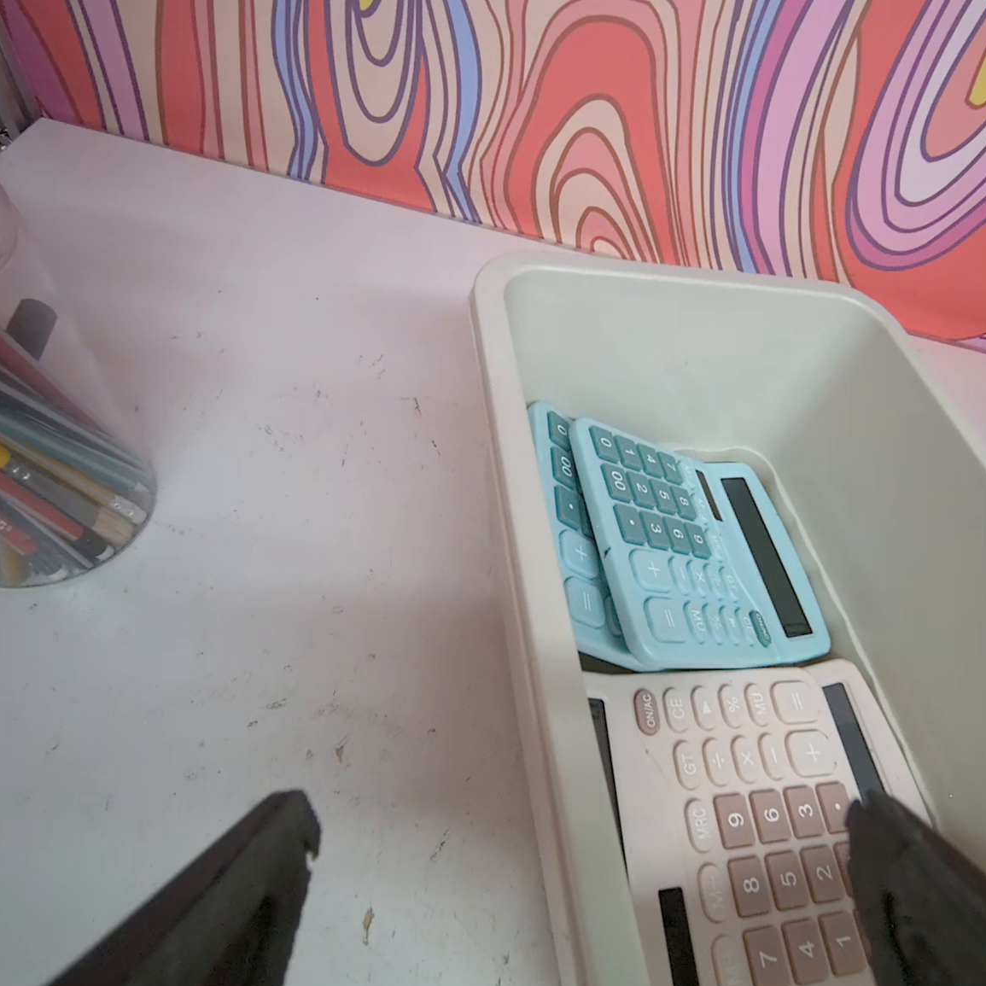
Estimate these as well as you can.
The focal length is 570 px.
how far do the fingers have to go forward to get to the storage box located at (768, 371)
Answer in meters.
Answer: Roughly 0.251 m.
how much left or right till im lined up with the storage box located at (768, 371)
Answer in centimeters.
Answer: 10.7 cm to the right, approximately.
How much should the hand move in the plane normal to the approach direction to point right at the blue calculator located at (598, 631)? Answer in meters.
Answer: Move the gripper 0.009 m to the right and 0.063 m down.
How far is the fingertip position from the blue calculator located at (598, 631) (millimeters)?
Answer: My estimate: 142 mm.
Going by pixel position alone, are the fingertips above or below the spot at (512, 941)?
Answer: In the picture, the fingertips are above the spot at (512, 941).
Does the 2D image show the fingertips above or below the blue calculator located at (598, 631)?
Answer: In the 2D image, the fingertips are below the blue calculator located at (598, 631).
